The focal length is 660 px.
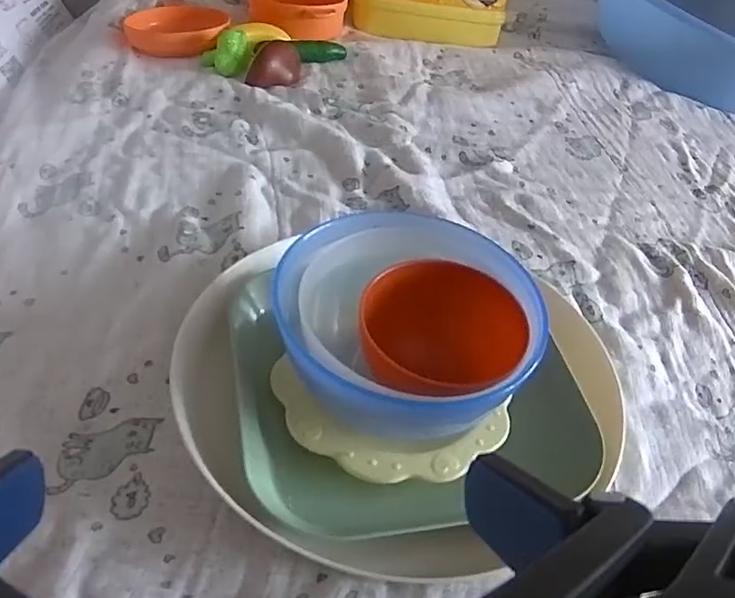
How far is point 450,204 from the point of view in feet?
1.293

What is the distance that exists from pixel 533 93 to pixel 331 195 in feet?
0.825

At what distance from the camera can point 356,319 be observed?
0.245 metres

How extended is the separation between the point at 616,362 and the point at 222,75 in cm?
35.6

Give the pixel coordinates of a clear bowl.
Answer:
[323, 303]

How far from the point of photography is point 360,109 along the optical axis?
1.535 ft

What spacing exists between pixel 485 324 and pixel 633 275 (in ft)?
0.531

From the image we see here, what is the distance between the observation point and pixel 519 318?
0.253 meters

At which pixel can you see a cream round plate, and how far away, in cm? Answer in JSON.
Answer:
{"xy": [210, 429], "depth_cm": 23.6}

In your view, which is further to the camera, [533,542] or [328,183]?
[328,183]

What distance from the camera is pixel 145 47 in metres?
0.497

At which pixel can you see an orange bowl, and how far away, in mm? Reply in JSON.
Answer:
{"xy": [441, 330], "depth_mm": 260}

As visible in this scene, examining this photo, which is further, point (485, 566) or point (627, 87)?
point (627, 87)

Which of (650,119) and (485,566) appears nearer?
(485,566)

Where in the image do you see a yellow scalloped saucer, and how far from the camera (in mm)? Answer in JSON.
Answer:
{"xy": [388, 463], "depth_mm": 235}

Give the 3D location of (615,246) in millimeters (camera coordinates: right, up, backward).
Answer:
(155, 32, -388)

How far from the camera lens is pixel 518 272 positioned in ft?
0.879

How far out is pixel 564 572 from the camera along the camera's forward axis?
0.080 metres

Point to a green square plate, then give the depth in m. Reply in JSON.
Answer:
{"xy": [552, 434], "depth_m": 0.257}

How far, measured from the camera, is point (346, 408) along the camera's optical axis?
22.2 cm

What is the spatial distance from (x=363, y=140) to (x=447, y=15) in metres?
0.230

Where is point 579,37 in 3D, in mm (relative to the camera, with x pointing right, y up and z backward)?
(246, 286, -673)

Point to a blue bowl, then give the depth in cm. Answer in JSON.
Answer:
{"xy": [388, 394], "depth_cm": 21.2}
